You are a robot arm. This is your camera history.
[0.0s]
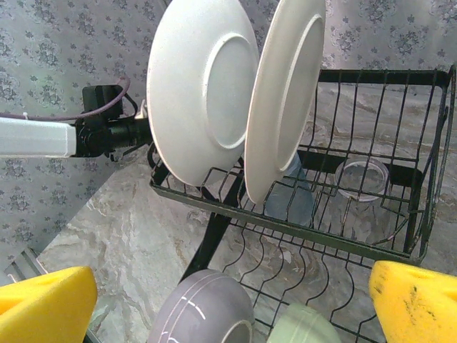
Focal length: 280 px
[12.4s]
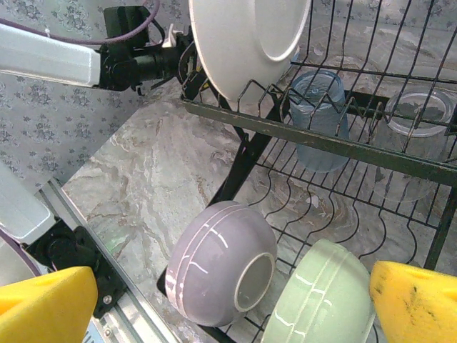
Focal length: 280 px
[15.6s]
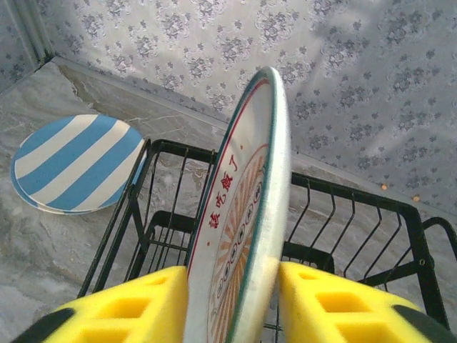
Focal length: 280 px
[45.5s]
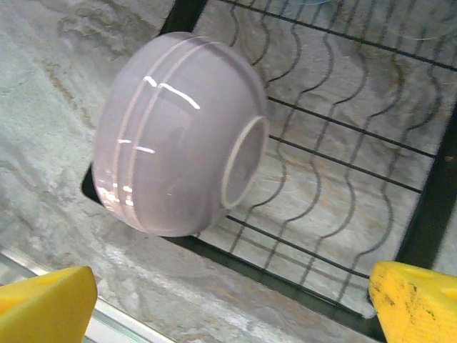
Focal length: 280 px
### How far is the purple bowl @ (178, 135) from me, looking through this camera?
15.2 centimetres

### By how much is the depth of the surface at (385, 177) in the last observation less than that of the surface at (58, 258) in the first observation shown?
36.1 centimetres

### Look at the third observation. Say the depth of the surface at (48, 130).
48.3 centimetres

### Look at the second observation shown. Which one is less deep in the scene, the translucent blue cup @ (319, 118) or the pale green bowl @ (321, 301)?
the pale green bowl

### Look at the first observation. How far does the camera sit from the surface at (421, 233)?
20.5 centimetres

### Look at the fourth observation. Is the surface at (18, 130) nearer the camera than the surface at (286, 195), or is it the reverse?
the surface at (286, 195)

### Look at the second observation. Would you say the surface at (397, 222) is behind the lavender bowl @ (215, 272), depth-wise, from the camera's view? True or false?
true

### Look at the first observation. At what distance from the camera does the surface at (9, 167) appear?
62.1 centimetres

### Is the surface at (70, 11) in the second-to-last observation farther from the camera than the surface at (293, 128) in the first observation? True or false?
true

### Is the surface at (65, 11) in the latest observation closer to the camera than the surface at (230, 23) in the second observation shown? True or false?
false

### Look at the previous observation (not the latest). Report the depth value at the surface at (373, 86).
47.4 centimetres

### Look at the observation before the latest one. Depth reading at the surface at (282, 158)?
7.9 centimetres

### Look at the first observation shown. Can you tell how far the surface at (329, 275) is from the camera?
42.8 centimetres

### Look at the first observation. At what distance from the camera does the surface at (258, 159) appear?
20.1 centimetres

